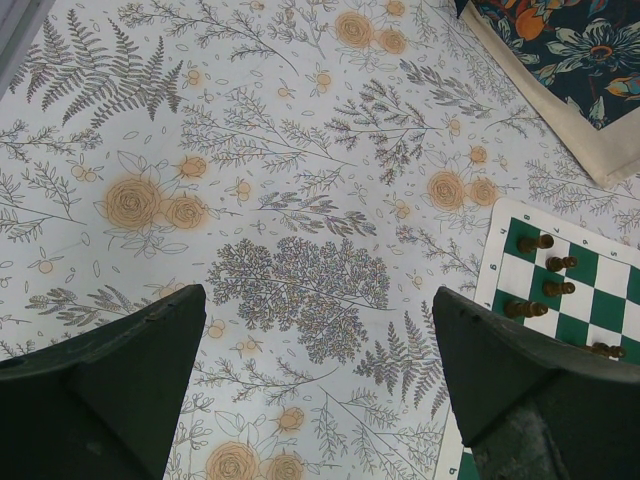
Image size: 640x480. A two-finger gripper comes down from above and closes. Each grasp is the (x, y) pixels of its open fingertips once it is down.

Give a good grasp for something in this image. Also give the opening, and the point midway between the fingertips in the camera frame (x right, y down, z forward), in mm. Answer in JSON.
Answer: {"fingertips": [[522, 291], [524, 328]], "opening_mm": 35, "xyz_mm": [192, 63, 367]}

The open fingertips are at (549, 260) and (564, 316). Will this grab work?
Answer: No

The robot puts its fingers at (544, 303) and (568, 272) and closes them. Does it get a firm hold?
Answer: No

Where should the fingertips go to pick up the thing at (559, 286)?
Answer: [[533, 288], [580, 287]]

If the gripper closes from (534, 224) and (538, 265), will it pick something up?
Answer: Yes

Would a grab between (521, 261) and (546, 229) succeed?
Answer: Yes

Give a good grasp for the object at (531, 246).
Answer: [[531, 227], [535, 262]]

